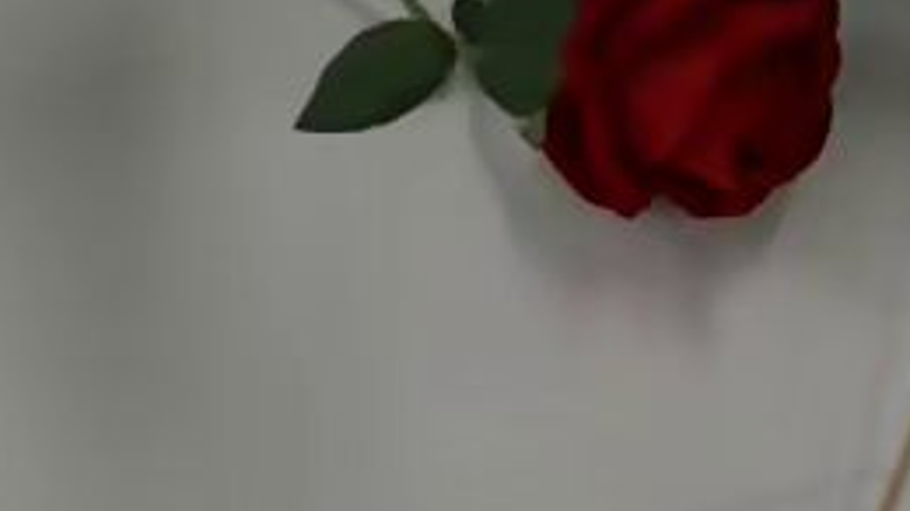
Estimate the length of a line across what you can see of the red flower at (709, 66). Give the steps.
Real size ~ 7.6 cm
Edge pixels: (561, 66), (838, 66)
Size in pixels = 838 - 561 = 277 px
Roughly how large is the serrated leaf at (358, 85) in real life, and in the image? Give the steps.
Real size ~ 5.6 cm
Edge pixels: (304, 113), (454, 38)
Size in pixels = sqrt((454 - 304)**2 + (113 - 38)**2) = 168 px
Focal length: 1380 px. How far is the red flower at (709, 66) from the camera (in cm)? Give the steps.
Distance from the camera = focal length * real size / size in pixels = 1380 * 7.6 / 277 = 37.9 cm
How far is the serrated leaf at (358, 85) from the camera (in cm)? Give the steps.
Distance from the camera = focal length * real size / size in pixels = 1380 * 5.6 / 168 = 46.0 cm
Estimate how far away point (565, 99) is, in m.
0.375
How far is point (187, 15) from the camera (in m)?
0.509
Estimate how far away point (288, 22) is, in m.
0.491
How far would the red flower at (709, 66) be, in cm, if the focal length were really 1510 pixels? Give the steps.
Distance from the camera = focal length * real size / size in pixels = 1510 * 7.6 / 277 = 41.4 cm
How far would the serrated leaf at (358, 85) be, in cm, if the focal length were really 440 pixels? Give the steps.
Distance from the camera = focal length * real size / size in pixels = 440 * 5.6 / 168 = 14.7 cm
